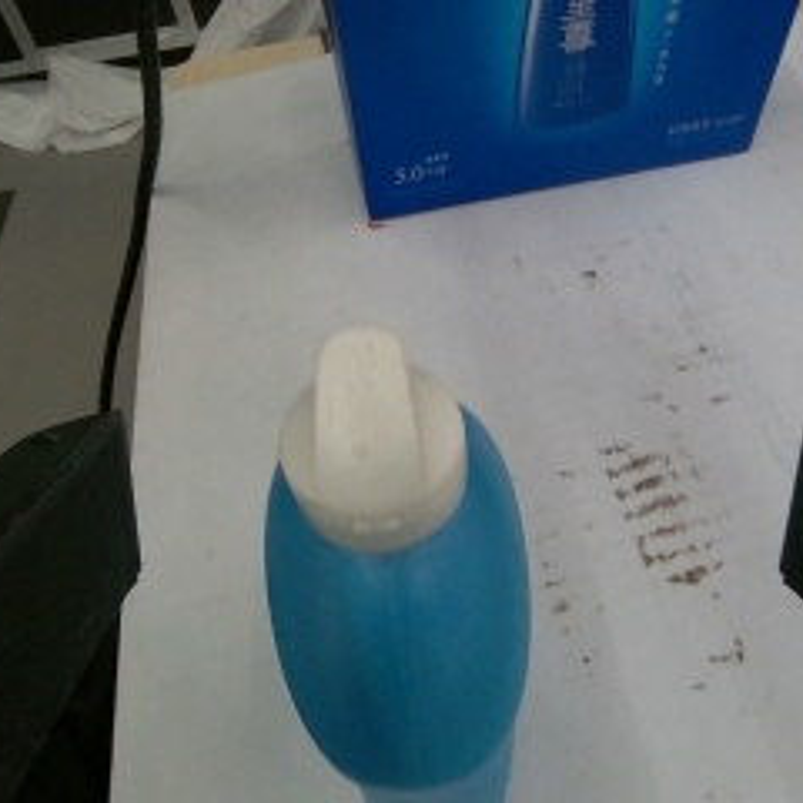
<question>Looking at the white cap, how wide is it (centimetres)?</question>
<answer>3.1</answer>
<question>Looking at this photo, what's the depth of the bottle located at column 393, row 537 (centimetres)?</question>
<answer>12.3</answer>
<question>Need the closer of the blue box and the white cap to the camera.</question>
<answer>white cap</answer>
